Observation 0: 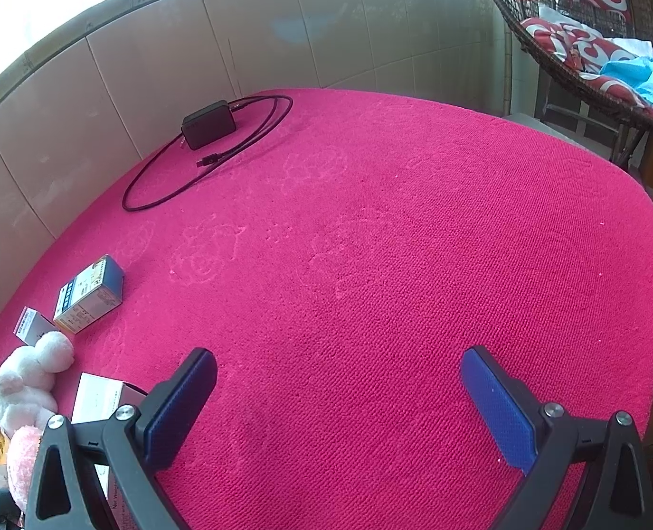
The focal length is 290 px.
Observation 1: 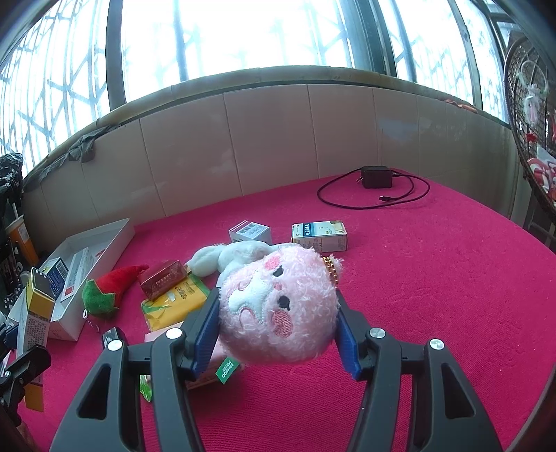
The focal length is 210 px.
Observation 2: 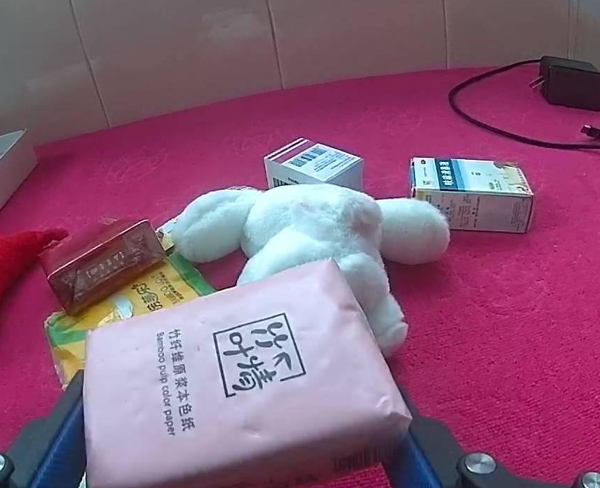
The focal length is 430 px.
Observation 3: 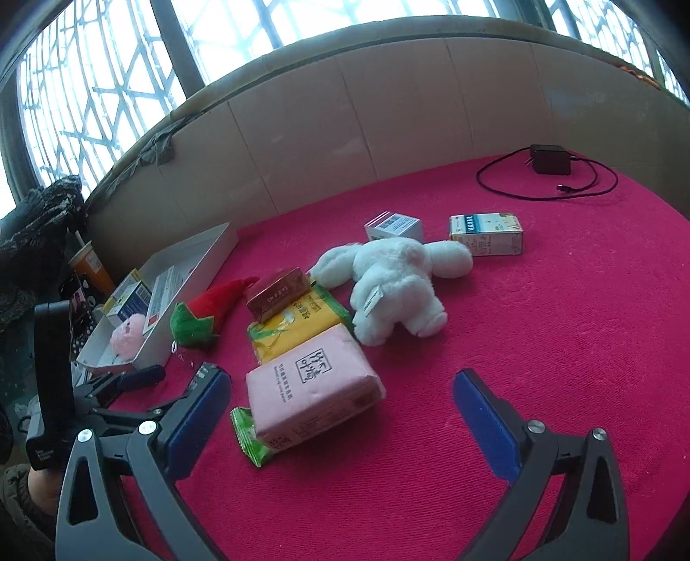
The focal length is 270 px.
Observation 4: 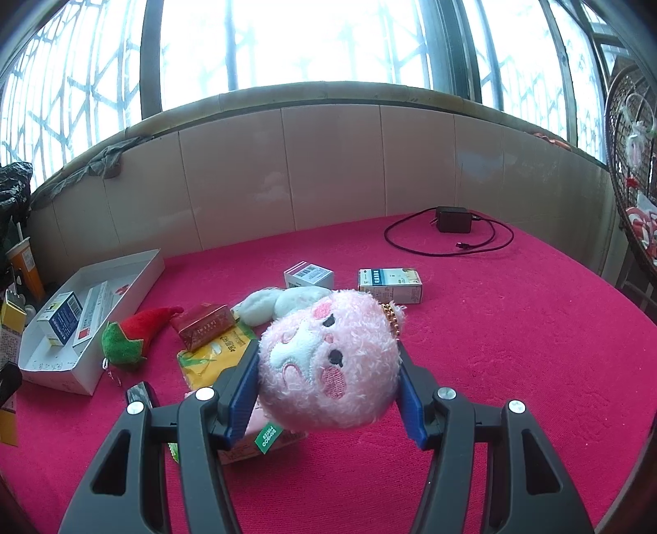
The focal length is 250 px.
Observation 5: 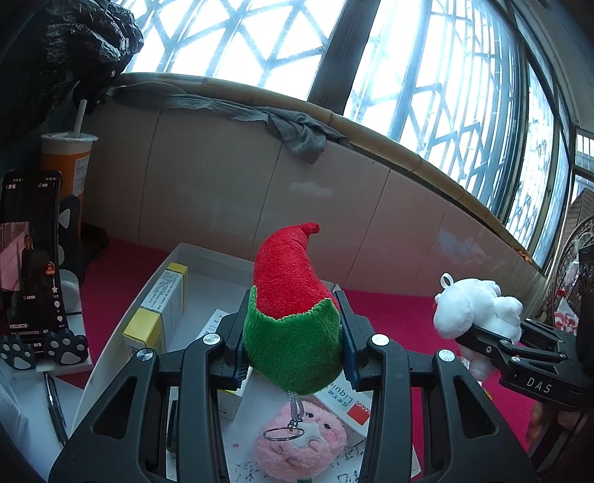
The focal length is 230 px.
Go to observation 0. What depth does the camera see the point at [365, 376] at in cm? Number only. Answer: 11.8
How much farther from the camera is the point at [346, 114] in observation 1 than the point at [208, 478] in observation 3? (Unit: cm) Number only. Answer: 32.8
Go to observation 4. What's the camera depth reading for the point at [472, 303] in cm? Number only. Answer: 25.0
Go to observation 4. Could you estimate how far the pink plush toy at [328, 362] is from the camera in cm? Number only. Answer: 8.9
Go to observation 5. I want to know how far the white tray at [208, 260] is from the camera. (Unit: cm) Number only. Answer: 31.2
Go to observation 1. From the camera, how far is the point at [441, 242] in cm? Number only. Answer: 23.0
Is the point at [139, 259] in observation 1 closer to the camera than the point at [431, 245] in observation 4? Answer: yep
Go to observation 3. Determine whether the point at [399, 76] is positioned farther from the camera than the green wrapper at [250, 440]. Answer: yep
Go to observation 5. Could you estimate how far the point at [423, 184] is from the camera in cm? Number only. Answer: 45.0
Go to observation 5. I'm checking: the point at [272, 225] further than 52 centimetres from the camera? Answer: nope
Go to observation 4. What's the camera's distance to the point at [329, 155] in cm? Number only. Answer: 44.8
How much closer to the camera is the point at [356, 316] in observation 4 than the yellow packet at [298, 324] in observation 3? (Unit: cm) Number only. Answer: 9.2
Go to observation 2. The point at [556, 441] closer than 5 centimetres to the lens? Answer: nope
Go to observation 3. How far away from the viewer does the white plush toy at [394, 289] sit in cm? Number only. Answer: 15.5
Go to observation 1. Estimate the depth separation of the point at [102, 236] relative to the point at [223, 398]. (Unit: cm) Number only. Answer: 26.9
